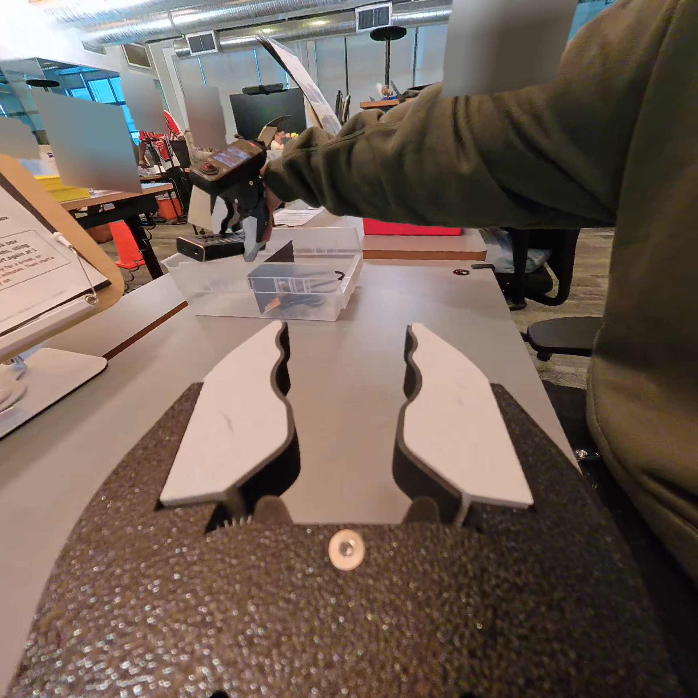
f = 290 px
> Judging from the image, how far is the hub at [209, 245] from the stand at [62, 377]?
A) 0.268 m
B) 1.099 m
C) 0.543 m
A
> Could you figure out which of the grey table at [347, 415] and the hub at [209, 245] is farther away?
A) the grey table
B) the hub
B
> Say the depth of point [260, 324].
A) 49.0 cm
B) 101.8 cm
A
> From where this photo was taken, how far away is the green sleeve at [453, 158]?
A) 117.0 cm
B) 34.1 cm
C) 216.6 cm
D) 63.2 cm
B
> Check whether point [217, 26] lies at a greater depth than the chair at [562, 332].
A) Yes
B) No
A
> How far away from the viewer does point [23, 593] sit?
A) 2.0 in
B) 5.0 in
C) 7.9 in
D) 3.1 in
C
